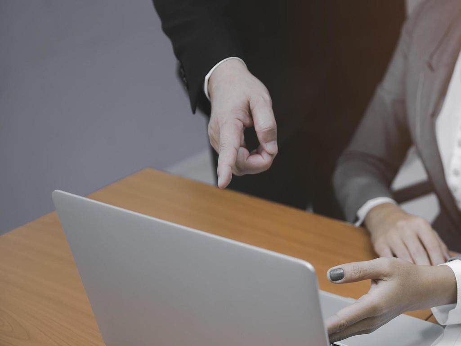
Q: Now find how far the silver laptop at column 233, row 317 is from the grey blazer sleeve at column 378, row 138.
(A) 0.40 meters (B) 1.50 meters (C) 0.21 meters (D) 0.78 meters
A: (D) 0.78 meters
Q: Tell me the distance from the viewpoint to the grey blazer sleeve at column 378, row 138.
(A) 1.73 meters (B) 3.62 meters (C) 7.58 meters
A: (A) 1.73 meters
